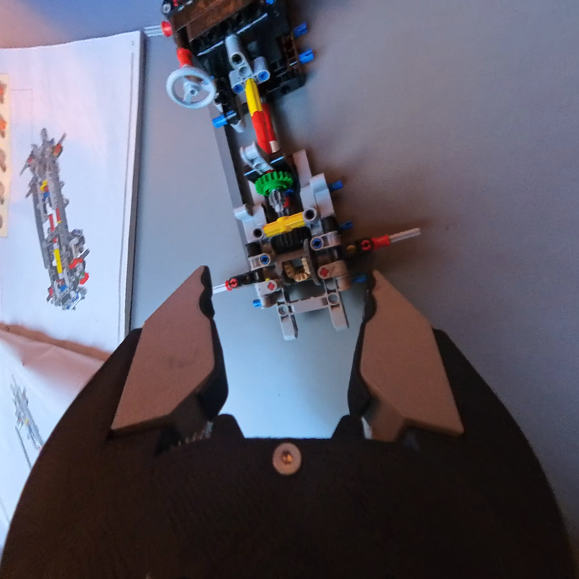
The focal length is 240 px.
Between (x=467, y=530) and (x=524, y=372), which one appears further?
(x=524, y=372)

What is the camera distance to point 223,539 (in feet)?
0.131

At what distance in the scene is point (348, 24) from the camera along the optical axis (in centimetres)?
14.3

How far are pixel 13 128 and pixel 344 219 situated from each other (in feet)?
1.029

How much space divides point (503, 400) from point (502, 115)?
0.154m

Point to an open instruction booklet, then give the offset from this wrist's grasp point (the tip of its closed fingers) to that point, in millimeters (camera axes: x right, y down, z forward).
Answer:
(78, 156), offset (-177, -97, 52)

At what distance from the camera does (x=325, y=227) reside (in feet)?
0.432

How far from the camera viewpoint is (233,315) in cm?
18.1

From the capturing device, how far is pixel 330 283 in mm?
140

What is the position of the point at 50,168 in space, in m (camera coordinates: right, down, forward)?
(-0.211, -0.106, 0.214)

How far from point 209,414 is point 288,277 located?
90 mm

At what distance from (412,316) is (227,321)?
0.426 feet

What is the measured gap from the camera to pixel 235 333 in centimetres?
18.1

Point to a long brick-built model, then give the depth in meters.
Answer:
[282, 225], 0.138 meters

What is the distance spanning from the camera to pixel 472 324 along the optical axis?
138mm

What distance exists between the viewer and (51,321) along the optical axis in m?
0.229

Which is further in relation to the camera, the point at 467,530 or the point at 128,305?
the point at 128,305

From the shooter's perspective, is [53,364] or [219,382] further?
[53,364]

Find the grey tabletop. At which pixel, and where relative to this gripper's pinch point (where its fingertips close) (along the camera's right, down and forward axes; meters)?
[469, 125], offset (0.097, -0.073, -0.022)

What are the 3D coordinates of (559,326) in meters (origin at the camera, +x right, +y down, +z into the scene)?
(0.141, 0.019, 0.127)
